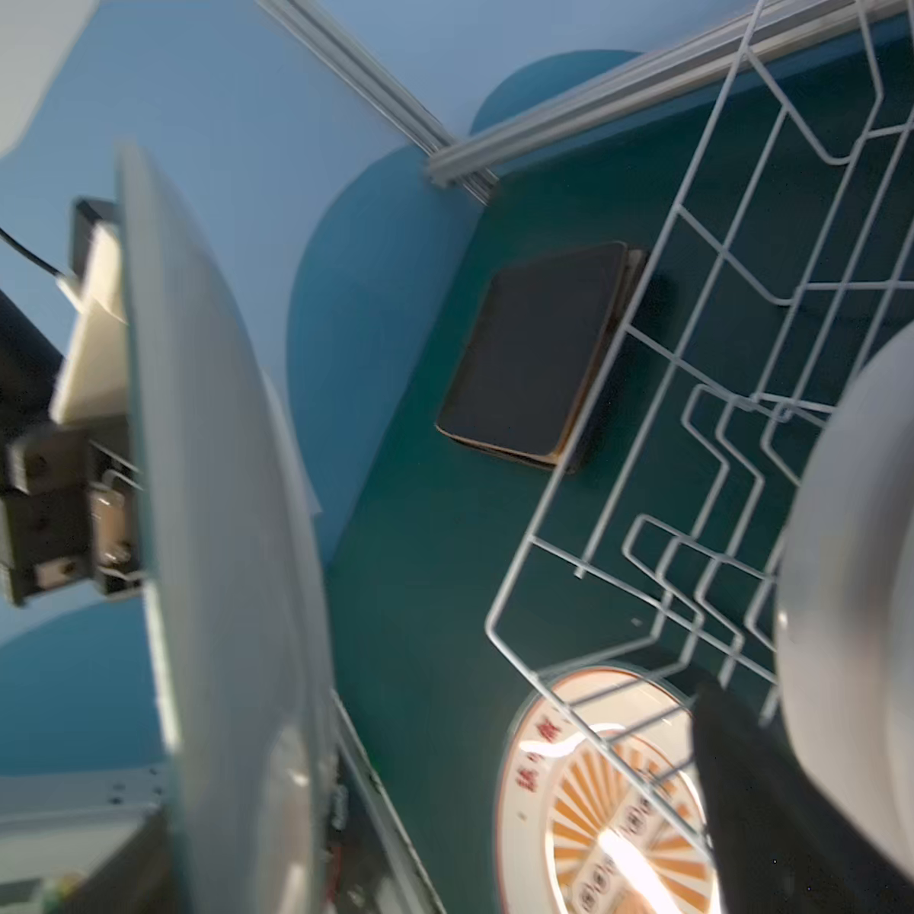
Is the gap between the fingertips and the smaller plate seen at (587, 848) smaller than 20 in? Return JSON.
Answer:
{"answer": true}
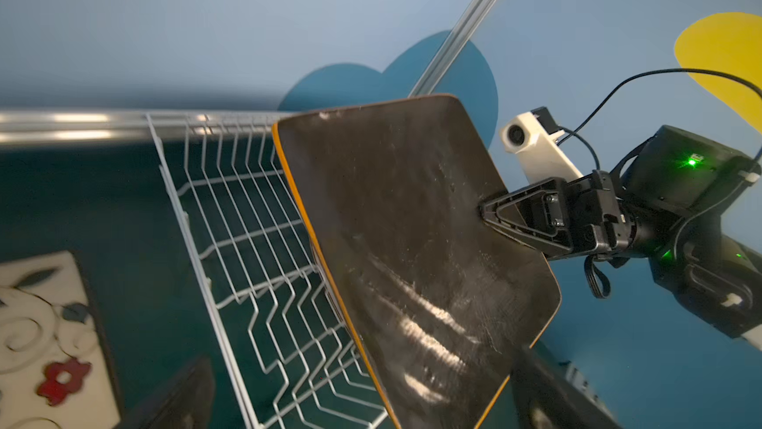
Is the gap between the fingertips and the outermost black-backed square plate seen at (448, 295) smaller than 8 in? Return JSON.
Answer:
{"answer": true}
